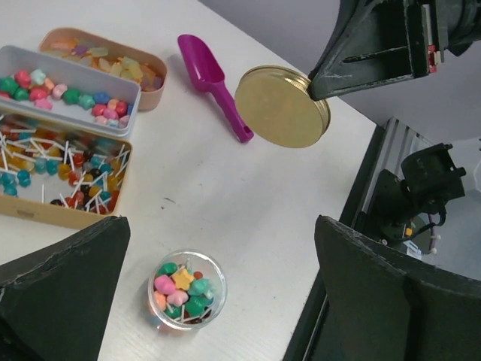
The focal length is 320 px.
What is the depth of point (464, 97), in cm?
70.0
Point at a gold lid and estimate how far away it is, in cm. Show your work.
Pixel: (282, 107)
Edge pixels: (239, 84), (327, 128)
Span in pixels = sqrt((327 - 239)**2 + (128 - 84)**2) = 98 px
Actual span ~ 8.1 cm
Depth = focal length * actual span / span in pixels = 320 * 8.1 / 98 = 26.4 cm
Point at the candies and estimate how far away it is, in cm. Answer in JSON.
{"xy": [182, 289], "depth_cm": 35.9}
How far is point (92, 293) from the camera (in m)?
0.110
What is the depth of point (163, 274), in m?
0.363
